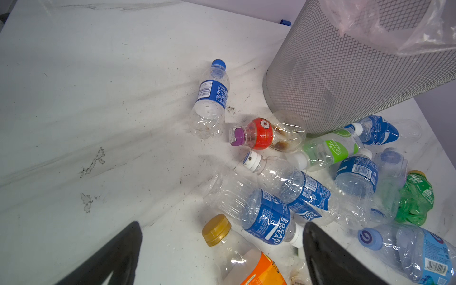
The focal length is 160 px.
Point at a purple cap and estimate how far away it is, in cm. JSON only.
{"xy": [236, 132], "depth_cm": 28.1}
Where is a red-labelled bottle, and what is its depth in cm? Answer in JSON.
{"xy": [254, 135], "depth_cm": 28.5}
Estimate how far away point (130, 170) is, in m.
0.253
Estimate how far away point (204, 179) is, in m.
0.279
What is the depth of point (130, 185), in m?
0.246
